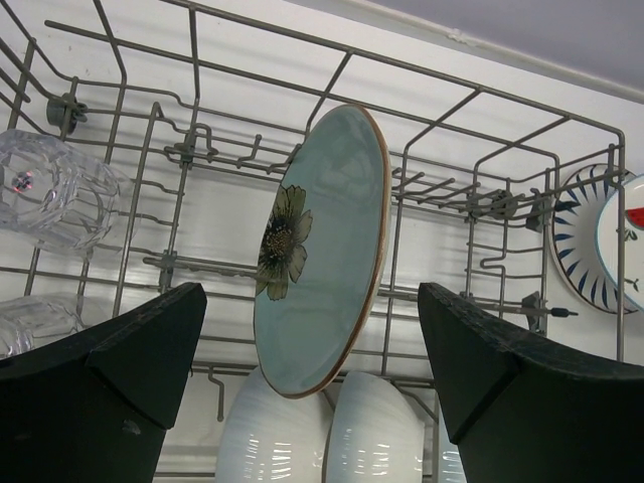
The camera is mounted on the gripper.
the spot at (474, 150) z-depth (cm): 48.9
camera depth of the green plate at (332, 192) (cm): 27.0
direct distance the green plate at (332, 192)–the spot at (554, 22) (cm): 42.3
camera range to the spot at (168, 38) (cm): 40.6
the spot at (318, 224) depth value (cm): 28.8
nearest pick (the spot at (421, 232), the spot at (282, 299)): spot at (282, 299)
foreground pick, the spot at (554, 22) vs the spot at (73, 237): spot at (73, 237)
